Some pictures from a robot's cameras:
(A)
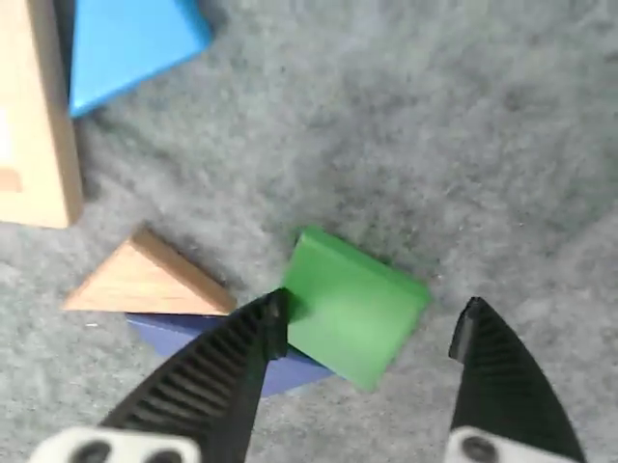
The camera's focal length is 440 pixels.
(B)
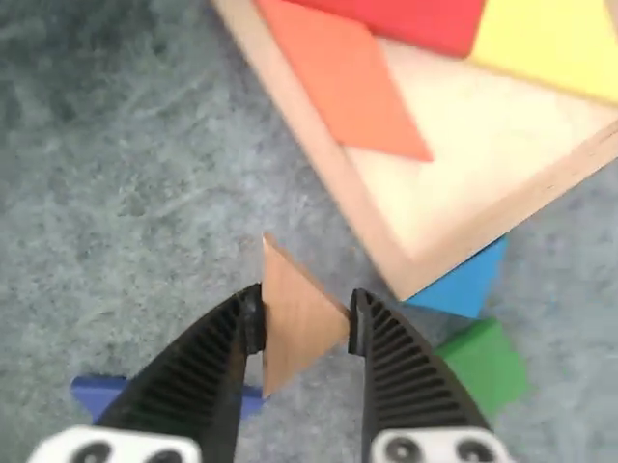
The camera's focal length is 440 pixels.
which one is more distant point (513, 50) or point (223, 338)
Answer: Point (513, 50)
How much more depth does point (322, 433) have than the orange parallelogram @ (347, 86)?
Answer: About 33mm
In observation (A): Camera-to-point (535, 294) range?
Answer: About 119mm
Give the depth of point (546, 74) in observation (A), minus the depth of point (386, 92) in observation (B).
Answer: -53mm
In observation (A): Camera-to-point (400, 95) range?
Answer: About 93mm
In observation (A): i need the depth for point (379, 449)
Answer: About 159mm
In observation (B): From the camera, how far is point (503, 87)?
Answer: About 152mm
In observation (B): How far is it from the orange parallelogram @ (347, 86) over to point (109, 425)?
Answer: About 112mm
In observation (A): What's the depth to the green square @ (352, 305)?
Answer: About 110mm
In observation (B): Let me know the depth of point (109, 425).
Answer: About 75mm
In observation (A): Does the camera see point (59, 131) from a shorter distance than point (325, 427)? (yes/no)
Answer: Yes
